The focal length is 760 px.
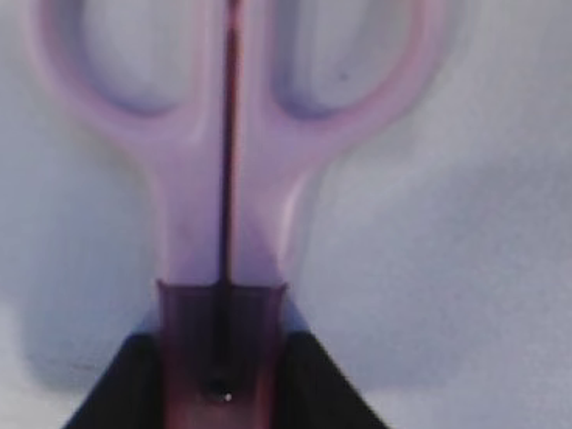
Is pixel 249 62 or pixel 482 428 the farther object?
pixel 482 428

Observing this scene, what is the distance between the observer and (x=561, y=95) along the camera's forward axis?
106 mm

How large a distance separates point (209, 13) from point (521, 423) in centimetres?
8.2

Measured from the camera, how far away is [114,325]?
0.114 m

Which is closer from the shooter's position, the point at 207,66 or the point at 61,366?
the point at 207,66

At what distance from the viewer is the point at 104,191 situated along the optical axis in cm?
10.6

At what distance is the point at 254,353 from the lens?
0.111m

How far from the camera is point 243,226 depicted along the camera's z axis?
4.13 inches

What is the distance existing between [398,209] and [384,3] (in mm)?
29

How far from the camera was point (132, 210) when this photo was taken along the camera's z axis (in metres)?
0.107

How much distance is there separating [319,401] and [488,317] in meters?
0.035

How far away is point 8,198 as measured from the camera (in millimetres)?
105

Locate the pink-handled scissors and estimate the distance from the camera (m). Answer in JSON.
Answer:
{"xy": [227, 151], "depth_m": 0.103}

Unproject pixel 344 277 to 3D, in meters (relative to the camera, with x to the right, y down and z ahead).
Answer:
(0.009, 0.009, 0.114)

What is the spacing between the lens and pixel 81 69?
0.097 meters

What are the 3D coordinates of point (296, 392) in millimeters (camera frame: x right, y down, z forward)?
(1, 23, 100)
